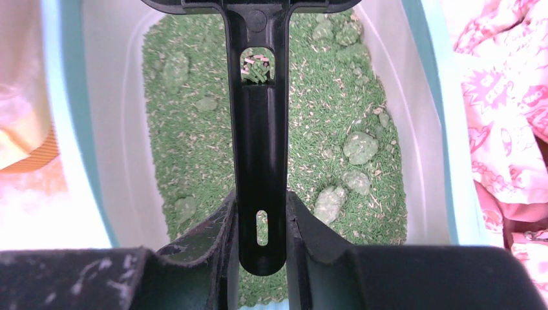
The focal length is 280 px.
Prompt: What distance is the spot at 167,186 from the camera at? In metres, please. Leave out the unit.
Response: 0.335

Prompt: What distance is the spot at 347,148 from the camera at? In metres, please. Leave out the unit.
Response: 0.320

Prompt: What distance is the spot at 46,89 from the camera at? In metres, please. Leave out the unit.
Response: 0.232

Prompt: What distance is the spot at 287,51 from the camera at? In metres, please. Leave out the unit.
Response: 0.103

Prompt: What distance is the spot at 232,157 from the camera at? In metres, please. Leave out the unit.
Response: 0.334

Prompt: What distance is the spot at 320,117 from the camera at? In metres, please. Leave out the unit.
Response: 0.334

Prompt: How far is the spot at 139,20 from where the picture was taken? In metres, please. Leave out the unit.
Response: 0.354

